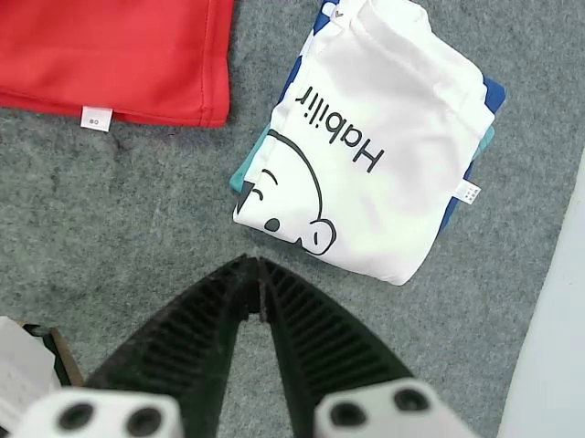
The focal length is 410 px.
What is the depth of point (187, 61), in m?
0.254
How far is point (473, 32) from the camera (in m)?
0.366
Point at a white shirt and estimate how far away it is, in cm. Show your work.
Position in the image: (366, 173)
Edge pixels: (316, 257), (433, 33)
Size in the image = √((433 − 316)² + (257 − 33)²) = 253 px
Actual size ≈ 16.0 cm
Distance from the camera = focal length × actual size ÷ size in the image = 410 × 16.0 ÷ 253 = 25.9 cm
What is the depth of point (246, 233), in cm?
30.5
